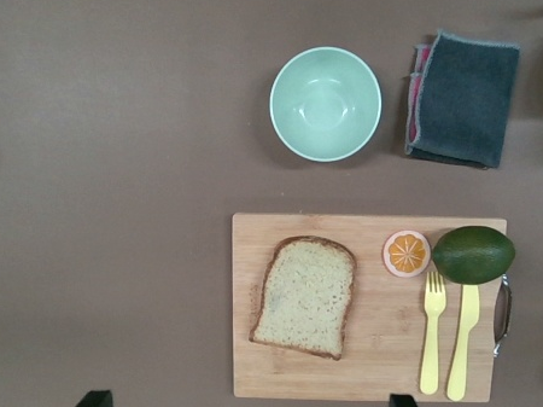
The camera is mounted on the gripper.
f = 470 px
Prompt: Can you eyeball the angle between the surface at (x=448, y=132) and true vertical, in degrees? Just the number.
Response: 64

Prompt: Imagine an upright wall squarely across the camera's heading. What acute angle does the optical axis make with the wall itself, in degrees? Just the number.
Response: 6

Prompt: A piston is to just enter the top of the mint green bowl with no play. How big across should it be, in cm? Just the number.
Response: 11.0

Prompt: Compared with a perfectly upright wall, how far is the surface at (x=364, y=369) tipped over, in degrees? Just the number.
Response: 88

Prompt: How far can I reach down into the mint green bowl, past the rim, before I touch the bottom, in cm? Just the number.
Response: 4.0

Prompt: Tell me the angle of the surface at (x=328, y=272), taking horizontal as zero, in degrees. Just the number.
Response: 2

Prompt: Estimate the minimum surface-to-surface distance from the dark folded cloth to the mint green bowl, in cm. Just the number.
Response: 3.8

